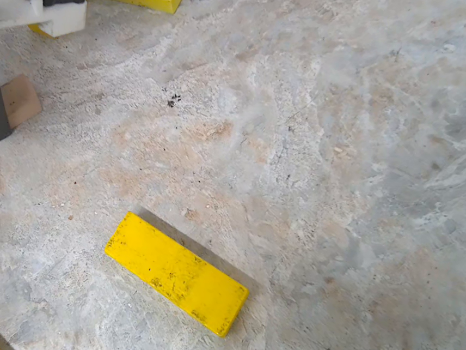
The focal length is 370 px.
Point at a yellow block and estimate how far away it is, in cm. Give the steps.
Position in the image: (194, 286)
Edges: (114, 233), (237, 315)
Size in the image = √((237 - 114)² + (315 - 233)²) = 148 px
True size ≈ 9.1 cm
Depth = focal length · true size / size in the image = 370 · 9.1 / 148 = 22.8 cm
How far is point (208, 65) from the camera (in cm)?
28.6
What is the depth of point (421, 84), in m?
0.246
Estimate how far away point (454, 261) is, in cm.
20.9
